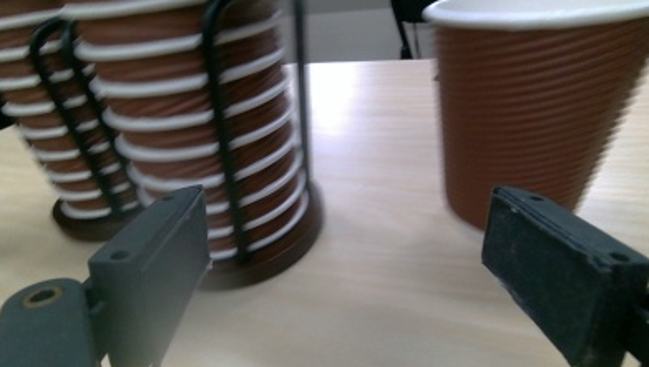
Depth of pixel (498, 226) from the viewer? Around 9.1 centimeters.
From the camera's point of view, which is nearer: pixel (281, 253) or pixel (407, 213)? Pixel (281, 253).
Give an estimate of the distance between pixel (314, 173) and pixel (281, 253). Around 9.7 centimeters.
